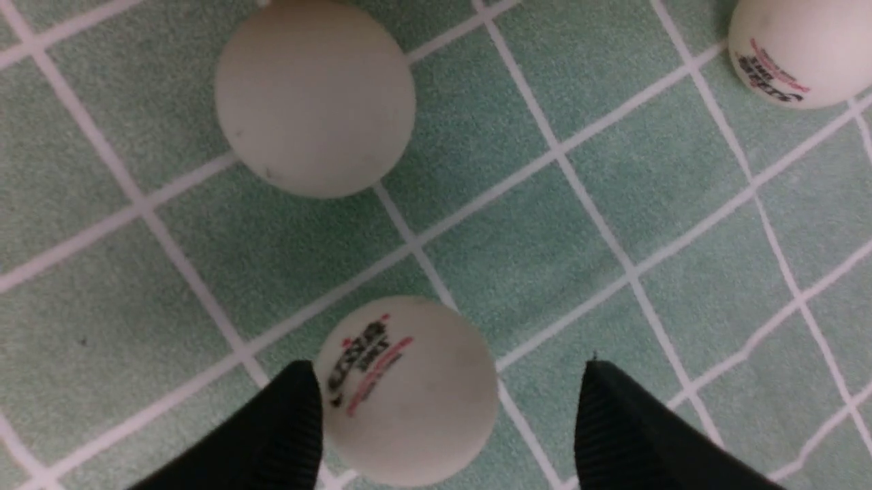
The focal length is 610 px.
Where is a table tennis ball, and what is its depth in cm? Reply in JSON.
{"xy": [313, 77], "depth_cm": 11.4}
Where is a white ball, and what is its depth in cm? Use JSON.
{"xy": [800, 39], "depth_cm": 15.3}
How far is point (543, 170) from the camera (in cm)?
16.6
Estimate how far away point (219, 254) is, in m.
0.142
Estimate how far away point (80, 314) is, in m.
0.135
